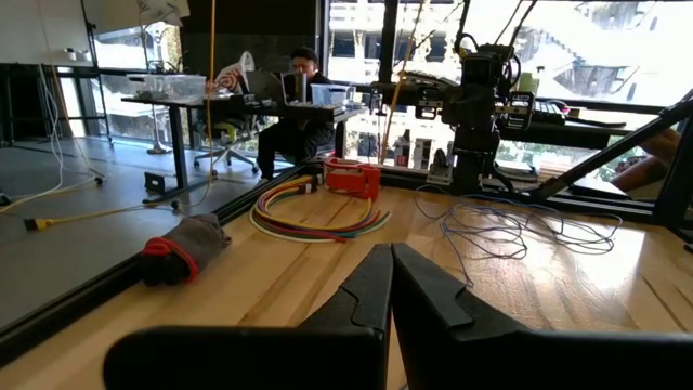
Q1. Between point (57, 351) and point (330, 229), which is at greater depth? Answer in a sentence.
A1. Of the pair point (57, 351) and point (330, 229), the one farther out is point (330, 229).

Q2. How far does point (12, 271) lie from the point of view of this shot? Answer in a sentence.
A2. The distance between the lens and point (12, 271) is 186.7cm.

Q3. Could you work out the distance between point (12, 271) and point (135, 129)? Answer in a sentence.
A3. A straight line from point (12, 271) to point (135, 129) would be 306.4cm long.

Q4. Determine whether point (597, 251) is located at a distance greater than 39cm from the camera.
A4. yes

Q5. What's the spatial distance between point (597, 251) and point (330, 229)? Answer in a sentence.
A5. The distance separating point (597, 251) and point (330, 229) is roughly 40.8cm.

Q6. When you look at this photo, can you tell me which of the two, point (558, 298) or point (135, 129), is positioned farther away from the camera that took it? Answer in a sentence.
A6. Of point (558, 298) and point (135, 129), the more remote from the camera is point (135, 129).

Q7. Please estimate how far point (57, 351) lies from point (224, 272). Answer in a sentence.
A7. The distance from point (57, 351) to point (224, 272) is 16.4cm.

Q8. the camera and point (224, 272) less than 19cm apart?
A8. no

